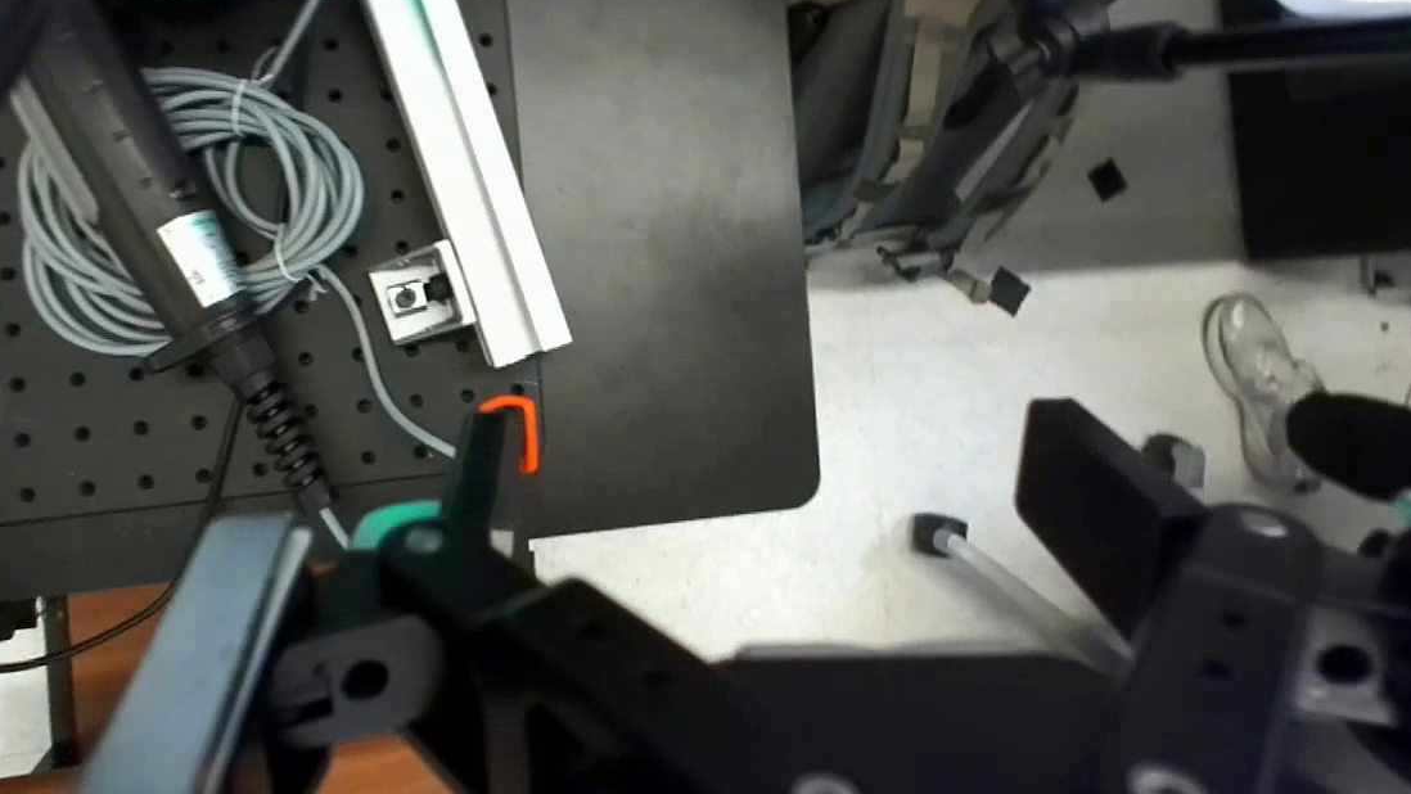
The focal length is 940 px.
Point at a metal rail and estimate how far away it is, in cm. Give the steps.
Location: (465, 152)
Endpoints: (408, 128), (491, 101)
Apparent size = sqrt((491 - 408)^2 + (128 - 101)^2) = 87 px
Actual size: about 4.0 cm
Distance from the camera = focal length * actual size / apparent size = 940 * 4.0 / 87 = 43.2 cm
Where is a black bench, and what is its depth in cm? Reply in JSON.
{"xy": [670, 192], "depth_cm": 50.6}
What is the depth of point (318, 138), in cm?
43.8
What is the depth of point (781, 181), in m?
0.520
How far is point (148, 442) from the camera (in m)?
0.441
